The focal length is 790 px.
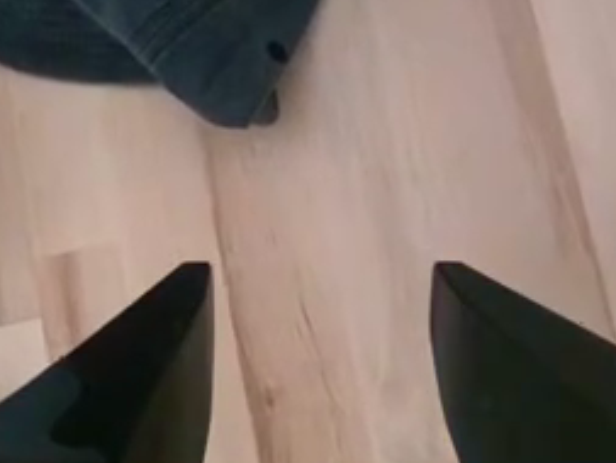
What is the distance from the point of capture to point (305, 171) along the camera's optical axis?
0.312m

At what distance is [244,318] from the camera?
320mm

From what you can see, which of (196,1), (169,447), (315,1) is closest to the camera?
(169,447)

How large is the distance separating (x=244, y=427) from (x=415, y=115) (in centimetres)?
14.0

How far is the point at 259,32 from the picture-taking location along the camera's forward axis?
287 millimetres

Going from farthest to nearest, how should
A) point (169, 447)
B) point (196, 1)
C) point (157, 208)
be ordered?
1. point (157, 208)
2. point (196, 1)
3. point (169, 447)

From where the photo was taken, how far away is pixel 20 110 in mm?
357

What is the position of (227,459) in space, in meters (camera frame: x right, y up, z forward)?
(-0.033, -0.090, 0.322)

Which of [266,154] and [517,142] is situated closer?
[517,142]

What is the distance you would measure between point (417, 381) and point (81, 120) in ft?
0.599

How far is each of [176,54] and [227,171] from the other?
61 mm

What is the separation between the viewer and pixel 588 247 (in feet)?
0.915

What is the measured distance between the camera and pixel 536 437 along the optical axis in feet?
0.257

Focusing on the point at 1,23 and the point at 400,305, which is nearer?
the point at 400,305

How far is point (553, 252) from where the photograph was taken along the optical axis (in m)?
0.282

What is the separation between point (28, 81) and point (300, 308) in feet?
0.551

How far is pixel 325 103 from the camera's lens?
1.016 ft

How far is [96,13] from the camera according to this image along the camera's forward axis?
11.20 inches

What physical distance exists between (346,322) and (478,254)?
5.6 cm

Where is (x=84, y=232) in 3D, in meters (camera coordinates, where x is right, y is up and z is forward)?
(-0.100, 0.000, 0.345)

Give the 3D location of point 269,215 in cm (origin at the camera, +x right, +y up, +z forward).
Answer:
(-1.6, 0.7, 31.7)

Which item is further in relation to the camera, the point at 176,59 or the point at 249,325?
the point at 249,325

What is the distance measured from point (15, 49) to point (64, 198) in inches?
2.80
